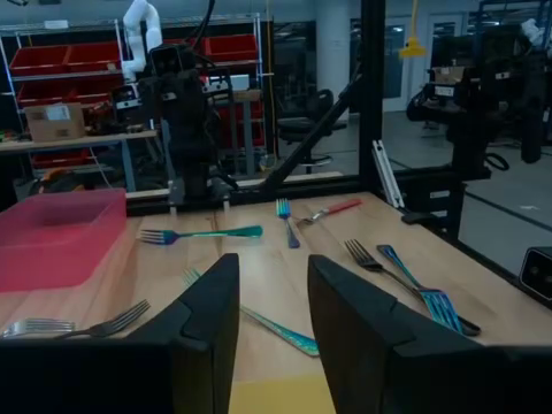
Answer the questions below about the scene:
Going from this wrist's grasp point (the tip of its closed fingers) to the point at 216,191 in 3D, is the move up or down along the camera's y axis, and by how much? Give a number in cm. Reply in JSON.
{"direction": "up", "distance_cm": 5.2}

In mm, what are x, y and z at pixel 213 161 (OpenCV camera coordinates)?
(-126, -90, 734)

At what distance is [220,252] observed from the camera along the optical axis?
56.2 cm

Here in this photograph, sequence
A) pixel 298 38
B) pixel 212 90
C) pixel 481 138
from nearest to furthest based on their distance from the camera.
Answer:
1. pixel 212 90
2. pixel 481 138
3. pixel 298 38

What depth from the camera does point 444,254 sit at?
1.728 ft

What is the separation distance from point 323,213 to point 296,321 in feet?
1.04

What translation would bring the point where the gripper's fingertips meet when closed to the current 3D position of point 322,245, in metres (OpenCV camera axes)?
(0.067, 0.038, 0.459)

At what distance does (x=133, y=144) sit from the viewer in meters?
3.17

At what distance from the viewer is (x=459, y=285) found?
454mm

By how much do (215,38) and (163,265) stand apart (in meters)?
3.39

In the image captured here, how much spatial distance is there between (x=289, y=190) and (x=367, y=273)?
0.33m

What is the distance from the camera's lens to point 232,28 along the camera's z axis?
11.948 ft

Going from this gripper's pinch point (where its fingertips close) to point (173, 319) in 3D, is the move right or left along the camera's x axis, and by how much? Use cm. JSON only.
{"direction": "left", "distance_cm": 2.0}

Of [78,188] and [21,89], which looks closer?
[78,188]

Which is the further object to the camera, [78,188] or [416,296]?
[78,188]

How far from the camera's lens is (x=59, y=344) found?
34 millimetres

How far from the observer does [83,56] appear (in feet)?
11.54

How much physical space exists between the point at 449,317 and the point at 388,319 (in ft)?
1.19

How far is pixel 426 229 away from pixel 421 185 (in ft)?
0.81

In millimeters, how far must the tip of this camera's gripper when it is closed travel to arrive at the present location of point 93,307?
408

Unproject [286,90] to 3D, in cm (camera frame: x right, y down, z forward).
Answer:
(12.5, -144.0, 463.1)

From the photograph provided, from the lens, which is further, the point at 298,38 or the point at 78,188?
the point at 298,38

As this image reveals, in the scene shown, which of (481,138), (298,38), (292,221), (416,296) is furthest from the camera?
(298,38)

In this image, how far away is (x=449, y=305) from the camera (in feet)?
1.30

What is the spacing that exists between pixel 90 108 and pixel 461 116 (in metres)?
2.67

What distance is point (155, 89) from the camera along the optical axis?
0.53m

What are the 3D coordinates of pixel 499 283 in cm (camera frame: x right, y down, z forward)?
(26.3, 9.1, 45.6)
